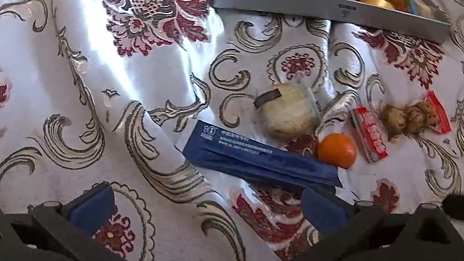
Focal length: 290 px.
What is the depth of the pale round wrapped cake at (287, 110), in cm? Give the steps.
True span ~ 5.3 cm
Edges: (279, 83), (296, 138)
Apparent span = sqrt((296 - 279)**2 + (138 - 83)**2) = 58 px
Distance from the camera = focal length * true span / apparent span = 290 * 5.3 / 58 = 26.5 cm
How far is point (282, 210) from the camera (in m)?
0.217
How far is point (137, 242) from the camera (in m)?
0.177
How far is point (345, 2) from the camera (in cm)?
30.7
